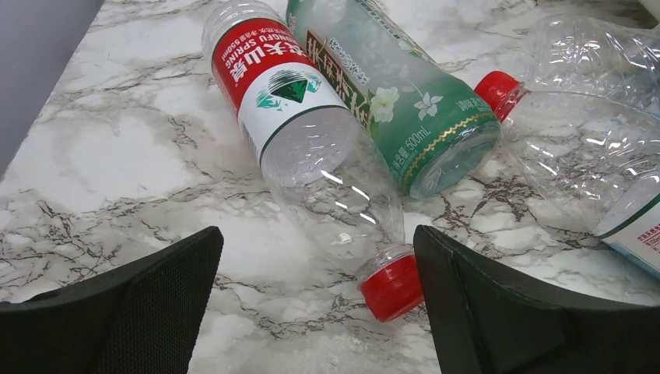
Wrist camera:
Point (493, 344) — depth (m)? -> About 0.081 metres.
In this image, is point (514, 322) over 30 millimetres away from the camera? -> Yes.
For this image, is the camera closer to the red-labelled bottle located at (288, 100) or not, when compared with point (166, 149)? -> Yes.
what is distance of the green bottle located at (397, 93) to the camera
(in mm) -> About 178 millimetres.
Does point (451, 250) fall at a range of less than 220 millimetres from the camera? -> Yes.
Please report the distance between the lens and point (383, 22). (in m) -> About 0.205 metres.
